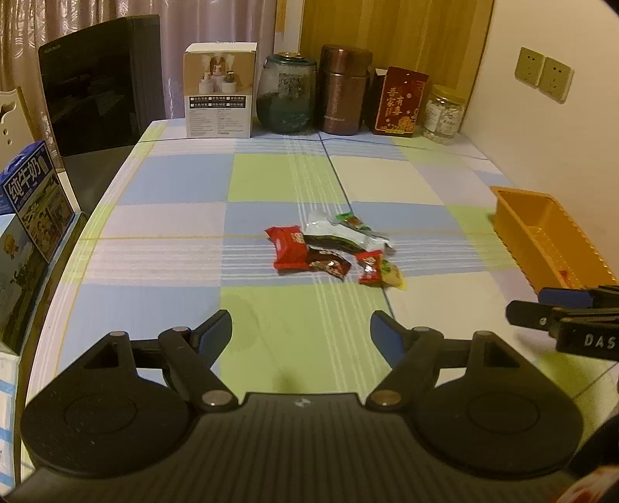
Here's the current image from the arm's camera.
Can you tell how far the red box at column 400, row 103 is from the camera? Answer in a sentence.
=> It's 571 mm away.
Can you tell how far the brown canister at column 344, row 89 is from the camera? Answer in a sentence.
=> It's 535 mm away.
Can you tell how far the white box at column 221, row 91 is from the camera? Answer in a sentence.
=> It's 471 mm away.
Can you tell how far pixel column 513, row 74 is from the camera? Answer in a sentence.
=> It's 478 mm away.
Can you tell how far the checked cloth at column 186, row 186 is from the camera? Answer in a sentence.
=> It's 416 mm away.
Can you tell how far pixel column 165, row 65 is from the camera? Answer in a sentence.
=> It's 1131 mm away.
Estimate the distance between the camera and the red packet at column 287, row 248. Tell me briefly.
=> Somewhere near 319 mm.
